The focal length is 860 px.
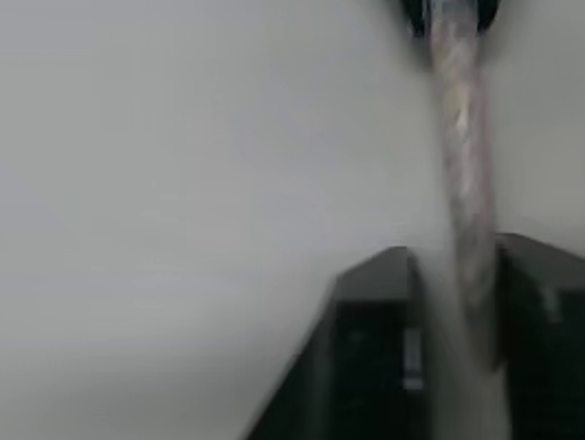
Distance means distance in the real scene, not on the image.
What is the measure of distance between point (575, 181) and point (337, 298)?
34 millimetres

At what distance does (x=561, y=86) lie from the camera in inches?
3.92

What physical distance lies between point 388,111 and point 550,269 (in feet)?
0.095

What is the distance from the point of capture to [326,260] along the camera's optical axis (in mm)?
100

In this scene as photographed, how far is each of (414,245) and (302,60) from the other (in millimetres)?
26

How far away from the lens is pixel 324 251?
10.0cm

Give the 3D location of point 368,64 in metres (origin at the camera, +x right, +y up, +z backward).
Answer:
(0.009, 0.019, -0.103)

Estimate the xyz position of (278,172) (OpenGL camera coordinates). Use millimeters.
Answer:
(-1, 6, -102)

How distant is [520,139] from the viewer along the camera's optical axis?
99 mm

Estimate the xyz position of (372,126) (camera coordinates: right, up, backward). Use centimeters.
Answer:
(1.0, 1.1, -10.2)

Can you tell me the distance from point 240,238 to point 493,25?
0.039 m

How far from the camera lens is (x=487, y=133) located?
0.326ft

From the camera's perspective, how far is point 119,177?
0.106 meters

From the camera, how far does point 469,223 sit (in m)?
0.096

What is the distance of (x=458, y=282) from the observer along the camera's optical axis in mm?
98

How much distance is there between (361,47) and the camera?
10.3cm
